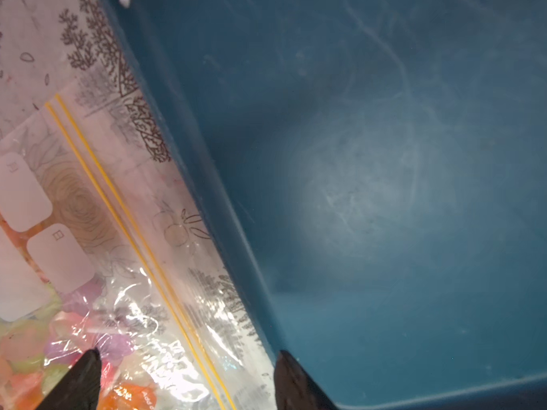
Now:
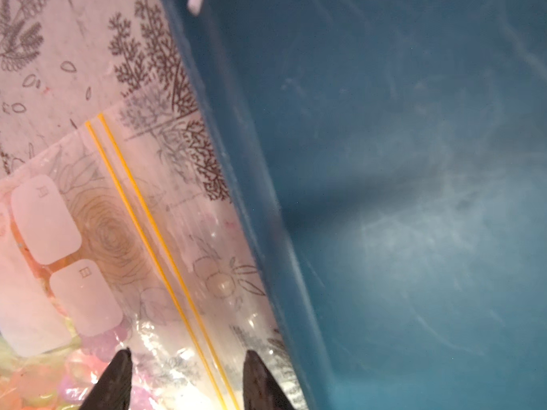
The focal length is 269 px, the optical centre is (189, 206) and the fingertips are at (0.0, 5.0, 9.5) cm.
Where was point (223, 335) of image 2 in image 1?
[182, 279]
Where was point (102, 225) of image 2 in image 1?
[70, 195]
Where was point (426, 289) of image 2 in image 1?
[328, 212]
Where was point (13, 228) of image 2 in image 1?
out of view
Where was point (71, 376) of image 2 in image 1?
[55, 335]
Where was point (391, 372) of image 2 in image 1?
[313, 285]
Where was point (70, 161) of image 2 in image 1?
[36, 140]
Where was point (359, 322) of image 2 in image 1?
[285, 247]
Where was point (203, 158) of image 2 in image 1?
[150, 127]
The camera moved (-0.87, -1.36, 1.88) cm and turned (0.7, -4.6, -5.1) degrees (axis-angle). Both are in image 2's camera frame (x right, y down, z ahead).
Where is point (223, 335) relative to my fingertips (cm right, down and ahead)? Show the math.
Match in image 1: (182, 279)
Lens distortion: small
Corrected for the turn = (182, 279) rotated by (-0.7, 4.6, 5.1) degrees = (197, 283)
Disparity in y = 283 - 335 = -52 px
Pixels from centre = 283 - 206 = 77 px
Depth = (focal length × move down - pixels from centre × move ahead) / disparity = (269 × (-1.36) - 77 × 1.88) / (-52) = (-365.84 - 144.76) / (-52) = -510.6 / (-52) = 9.8 cm
Right of the camera ≈ 1.2 cm
Down from the camera ≈ 4.4 cm
From the fingertips = (right, down, depth) - fingertips = (1.2, 4.4, 9.8) - (0.0, 5.0, 9.5) = (1.2, -0.6, 0.3) cm
Between the fingers? maybe
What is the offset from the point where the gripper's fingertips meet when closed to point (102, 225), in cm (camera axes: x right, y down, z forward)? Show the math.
Match in image 1: (70, 195)
Lens distortion: small
Corrected for the turn = (70, 195) rotated by (-0.7, 4.6, 5.1) degrees = (96, 189)
Disparity in y = 189 - 225 = -36 px
Pixels from centre = 189 - 206 = -17 px
Depth = (focal length × move down - pixels from centre × move ahead) / disparity = (269 × (-1.36) - (-17) × 1.88) / (-36) = (-365.84 - (-31.96)) / (-36) = -333.88 / (-36) = 9.3 cm
Right of the camera = (x - centre x) × depth / focal length = (102 - 189) × 9.3 / 269 = -3.0 cm
Down from the camera = (y - centre y) × depth / focal length = (225 - 206) × 9.3 / 269 = 0.7 cm
From the fingertips = (right, down, depth) - fingertips = (-3.0, 0.7, 9.3) - (0.0, 5.0, 9.5) = (-3.0, -4.3, -0.2) cm
Between the fingers? no
